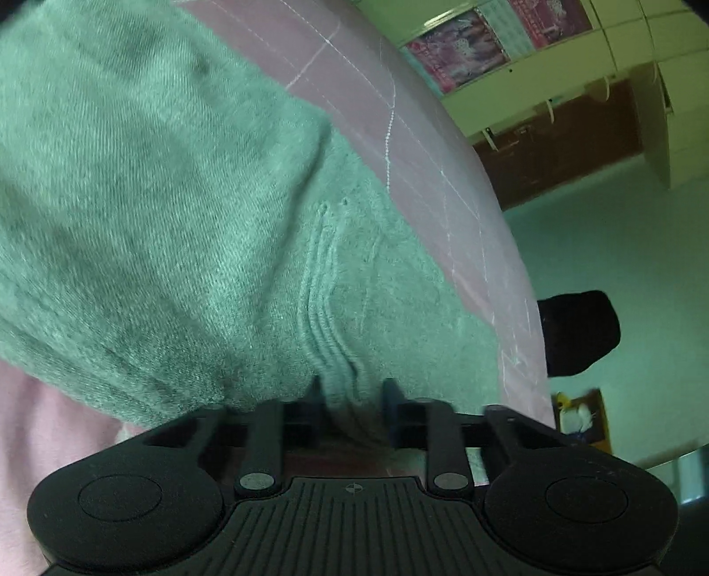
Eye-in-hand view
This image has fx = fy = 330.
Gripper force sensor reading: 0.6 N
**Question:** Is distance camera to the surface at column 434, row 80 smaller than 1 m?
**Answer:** no

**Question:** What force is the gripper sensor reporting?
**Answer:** The gripper sensor is reporting a force of 0.6 N.

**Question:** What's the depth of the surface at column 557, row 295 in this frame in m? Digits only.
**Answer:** 2.01

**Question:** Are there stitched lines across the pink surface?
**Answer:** Yes, there are

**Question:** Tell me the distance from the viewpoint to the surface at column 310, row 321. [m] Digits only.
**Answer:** 0.16

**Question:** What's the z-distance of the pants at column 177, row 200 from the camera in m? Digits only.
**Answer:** 0.11

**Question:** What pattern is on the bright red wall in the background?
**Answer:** The wall is pale green, not red

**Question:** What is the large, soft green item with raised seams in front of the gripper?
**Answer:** A garment

